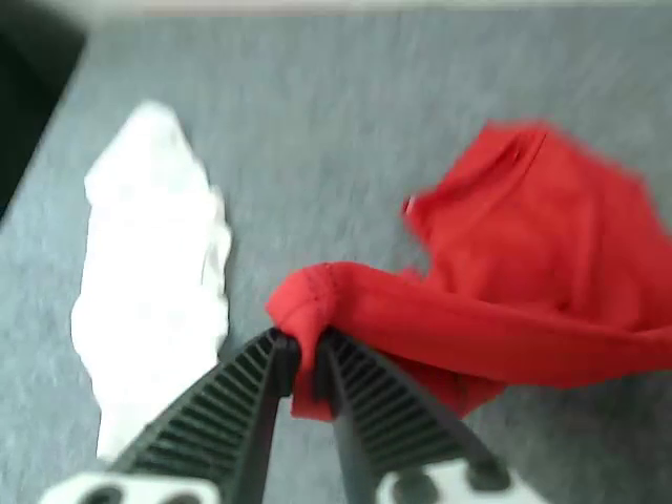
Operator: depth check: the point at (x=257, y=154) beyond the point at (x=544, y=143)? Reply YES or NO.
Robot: YES
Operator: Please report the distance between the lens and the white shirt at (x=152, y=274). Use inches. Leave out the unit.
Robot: 14.9
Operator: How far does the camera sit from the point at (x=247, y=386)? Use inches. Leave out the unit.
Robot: 4.1
